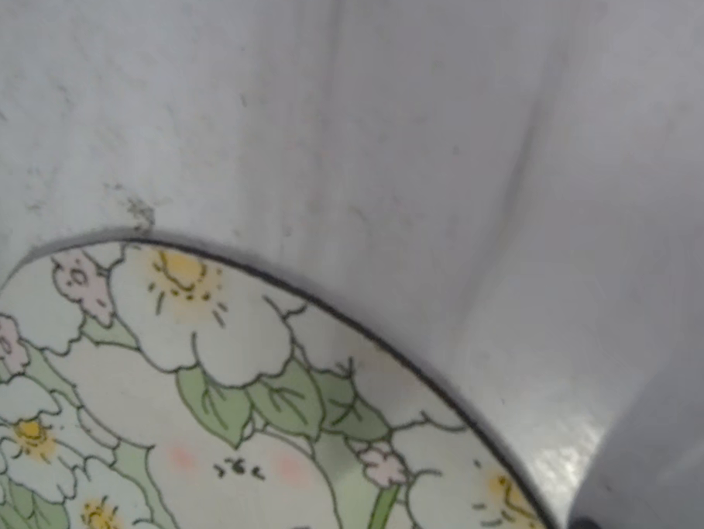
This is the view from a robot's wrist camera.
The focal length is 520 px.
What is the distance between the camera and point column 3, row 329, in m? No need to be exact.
around 0.14 metres
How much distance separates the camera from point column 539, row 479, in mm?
around 82 millimetres
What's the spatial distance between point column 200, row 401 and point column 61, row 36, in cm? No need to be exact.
around 7 centimetres
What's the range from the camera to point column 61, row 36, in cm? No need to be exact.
around 9 centimetres
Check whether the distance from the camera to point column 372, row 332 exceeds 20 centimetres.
no
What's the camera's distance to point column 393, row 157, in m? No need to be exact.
around 0.08 metres
